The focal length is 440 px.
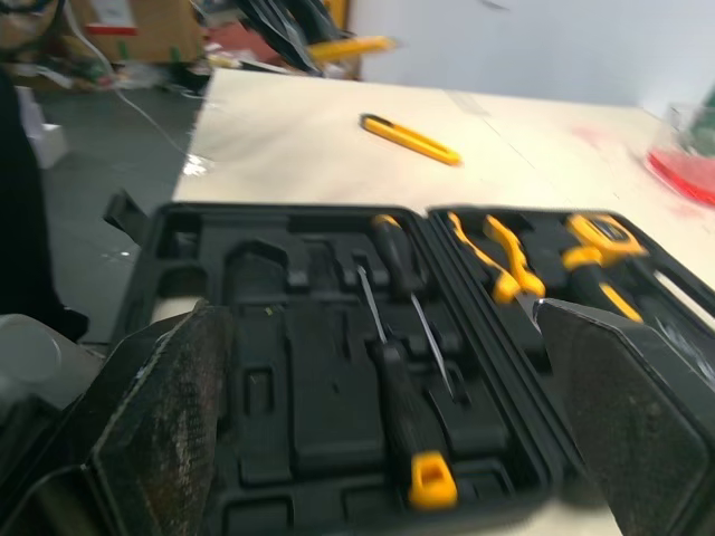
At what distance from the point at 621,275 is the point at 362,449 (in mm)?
240

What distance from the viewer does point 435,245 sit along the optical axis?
1.008 ft

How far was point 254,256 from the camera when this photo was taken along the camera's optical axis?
298mm

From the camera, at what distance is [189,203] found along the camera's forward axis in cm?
30.9

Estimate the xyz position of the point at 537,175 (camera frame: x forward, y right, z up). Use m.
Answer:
(0.506, 0.209, 0.109)

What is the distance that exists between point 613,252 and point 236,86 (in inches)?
20.82

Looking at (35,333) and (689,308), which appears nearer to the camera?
(689,308)

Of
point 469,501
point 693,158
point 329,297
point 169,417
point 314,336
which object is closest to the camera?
point 169,417

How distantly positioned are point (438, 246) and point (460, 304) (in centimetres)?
6.0

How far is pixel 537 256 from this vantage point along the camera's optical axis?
315mm

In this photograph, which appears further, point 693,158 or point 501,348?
point 693,158

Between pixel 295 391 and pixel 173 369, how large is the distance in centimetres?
14.3

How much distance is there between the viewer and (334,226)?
0.331 meters

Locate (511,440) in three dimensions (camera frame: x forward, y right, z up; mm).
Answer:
(198, 70, -77)

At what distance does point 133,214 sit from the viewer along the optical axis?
0.278 meters

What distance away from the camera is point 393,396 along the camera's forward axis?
205 mm

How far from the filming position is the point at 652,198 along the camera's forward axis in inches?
19.74

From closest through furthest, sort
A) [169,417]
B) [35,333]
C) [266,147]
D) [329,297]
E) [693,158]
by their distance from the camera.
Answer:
[169,417] → [329,297] → [35,333] → [266,147] → [693,158]

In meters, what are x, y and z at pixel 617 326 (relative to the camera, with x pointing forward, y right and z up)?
(0.073, 0.044, -0.009)

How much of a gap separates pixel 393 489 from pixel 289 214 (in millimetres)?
201

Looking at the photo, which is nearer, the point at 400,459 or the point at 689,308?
the point at 400,459

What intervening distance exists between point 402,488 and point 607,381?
13.1cm

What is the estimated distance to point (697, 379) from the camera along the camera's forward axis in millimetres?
61
